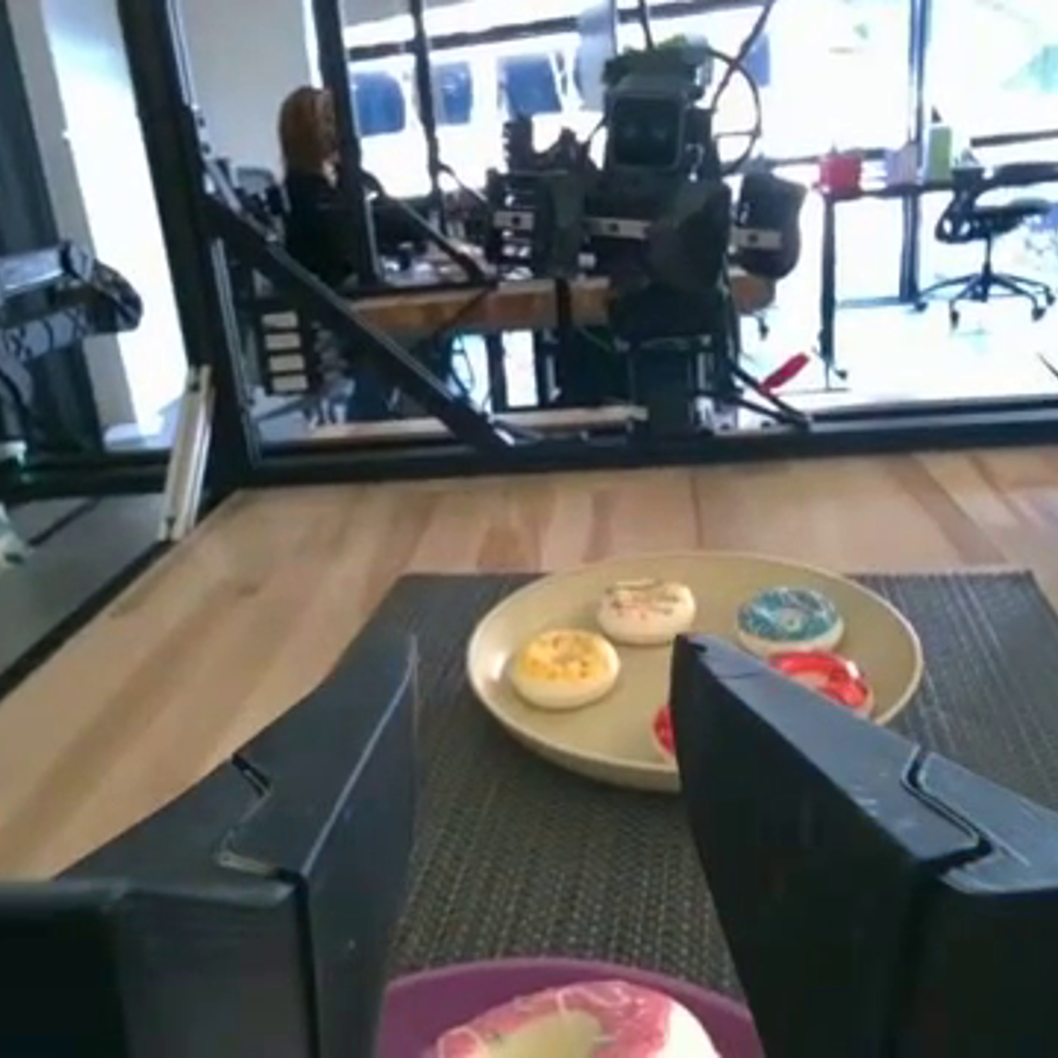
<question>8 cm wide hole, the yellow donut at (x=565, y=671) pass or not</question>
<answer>Yes.</answer>
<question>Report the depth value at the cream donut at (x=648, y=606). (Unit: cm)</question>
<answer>48.2 cm.</answer>
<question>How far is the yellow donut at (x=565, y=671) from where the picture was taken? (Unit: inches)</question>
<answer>17.2 in.</answer>
